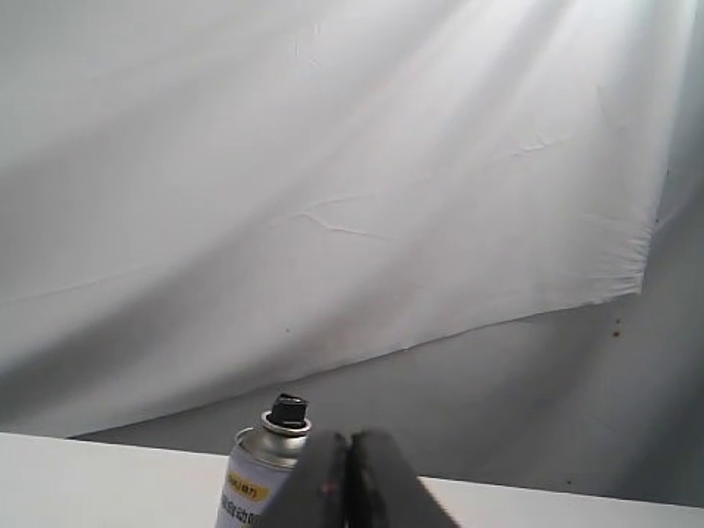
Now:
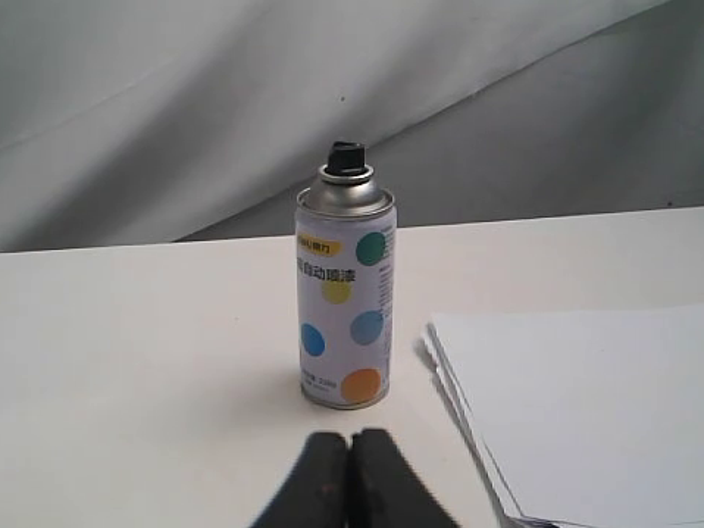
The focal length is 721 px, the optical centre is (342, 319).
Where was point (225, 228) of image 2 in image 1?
[146, 429]
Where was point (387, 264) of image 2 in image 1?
hidden
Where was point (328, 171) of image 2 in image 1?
[270, 419]
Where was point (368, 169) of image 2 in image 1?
[306, 424]
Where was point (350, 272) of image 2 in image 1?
hidden
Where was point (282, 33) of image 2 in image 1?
[244, 265]
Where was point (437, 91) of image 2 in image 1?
[373, 341]
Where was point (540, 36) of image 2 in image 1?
[469, 312]
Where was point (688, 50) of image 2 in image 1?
[594, 349]
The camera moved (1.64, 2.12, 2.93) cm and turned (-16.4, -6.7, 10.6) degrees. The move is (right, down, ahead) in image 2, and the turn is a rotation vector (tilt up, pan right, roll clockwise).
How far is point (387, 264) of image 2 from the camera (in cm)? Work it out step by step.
Same point in image 1: hidden, so can't triangulate
Depth by eye ≈ 42.8 cm
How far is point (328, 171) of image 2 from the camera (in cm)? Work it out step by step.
Same point in image 1: (270, 419)
Lens distortion: small
Without the rotation = (270, 419) rotated by (16.4, 6.7, -10.6) degrees = (355, 216)
Shift in y = 216 − 171 = 45 px
Pixels from centre = 216 − 319 = -103 px
Depth = (focal length × move down − pixels from centre × move ahead) / shift = (721 × 2.12 − (-103) × 2.93) / 45 = (1528.52 − (-301.79)) / 45 = 1830.31 / 45 = 40.7 cm
